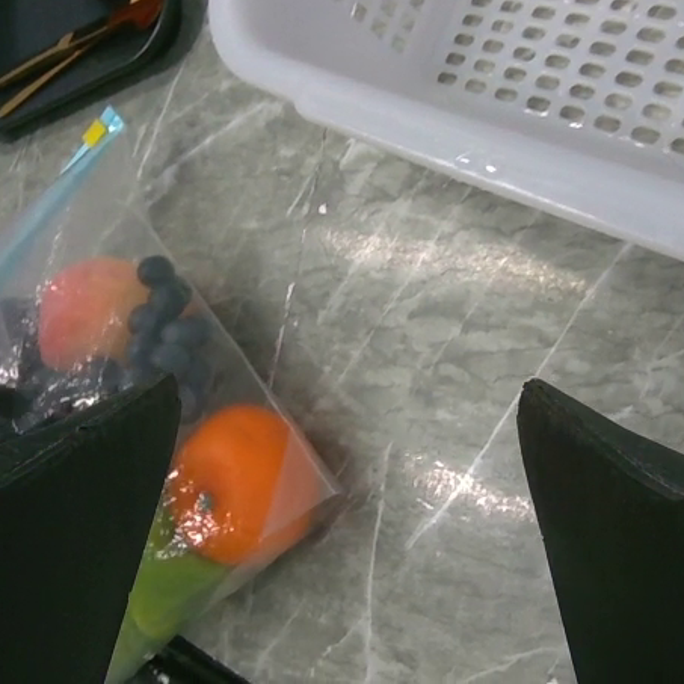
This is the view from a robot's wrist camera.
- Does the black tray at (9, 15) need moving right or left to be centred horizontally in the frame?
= right
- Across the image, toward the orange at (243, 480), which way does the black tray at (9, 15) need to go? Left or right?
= right
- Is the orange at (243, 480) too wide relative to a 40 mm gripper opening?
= Yes
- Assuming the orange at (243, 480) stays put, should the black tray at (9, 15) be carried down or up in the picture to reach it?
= down
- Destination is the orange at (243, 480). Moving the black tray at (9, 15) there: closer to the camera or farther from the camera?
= closer
